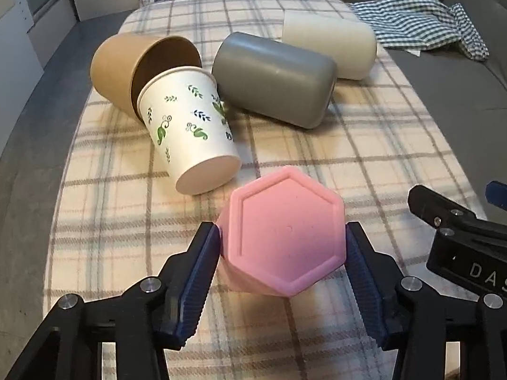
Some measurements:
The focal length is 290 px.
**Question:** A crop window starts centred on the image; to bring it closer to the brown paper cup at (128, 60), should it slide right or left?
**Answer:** Left

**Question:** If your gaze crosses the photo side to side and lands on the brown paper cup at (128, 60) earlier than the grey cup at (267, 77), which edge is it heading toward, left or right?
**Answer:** Right

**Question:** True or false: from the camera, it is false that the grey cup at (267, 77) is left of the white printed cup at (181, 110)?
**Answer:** True

